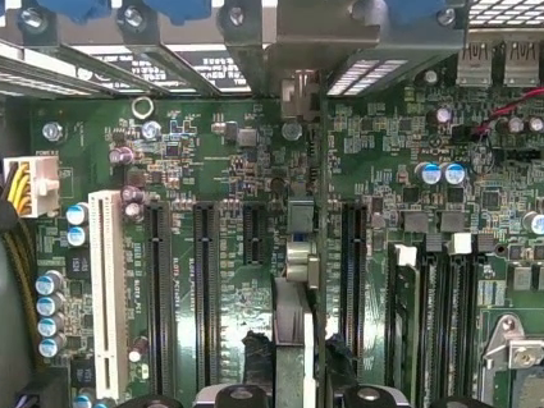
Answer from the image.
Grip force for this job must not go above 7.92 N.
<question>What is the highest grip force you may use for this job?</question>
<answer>7.92 N</answer>
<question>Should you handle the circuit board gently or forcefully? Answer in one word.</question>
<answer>Gently</answer>
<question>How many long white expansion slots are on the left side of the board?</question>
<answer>There is one long white slot.</answer>
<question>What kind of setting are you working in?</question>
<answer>You are working inside an open computer case, over a green circuit board.</answer>
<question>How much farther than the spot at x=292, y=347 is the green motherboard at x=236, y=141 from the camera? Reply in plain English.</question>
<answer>Roughly 7.5 centimetres.</answer>
